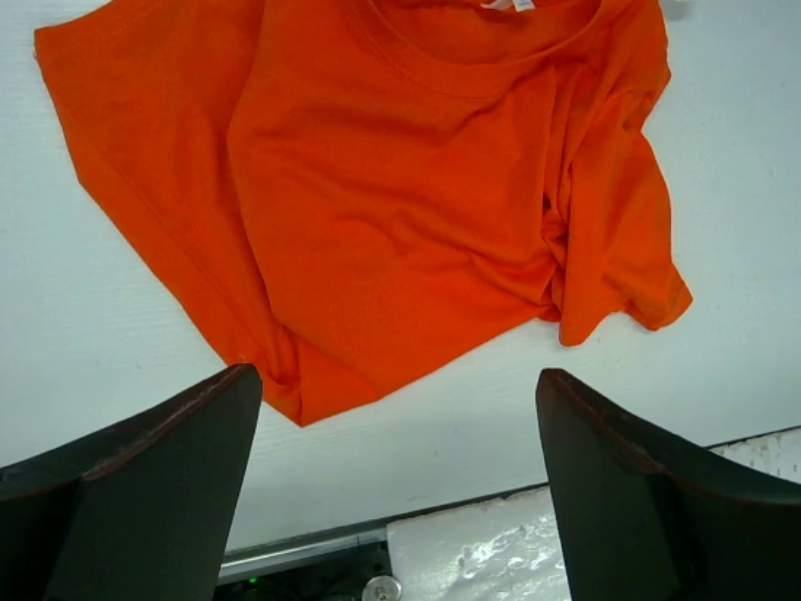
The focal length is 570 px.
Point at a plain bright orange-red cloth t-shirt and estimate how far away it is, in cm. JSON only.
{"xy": [422, 202], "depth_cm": 36.9}
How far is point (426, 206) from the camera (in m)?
0.370
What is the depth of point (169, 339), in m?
0.373
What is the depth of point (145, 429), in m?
0.097
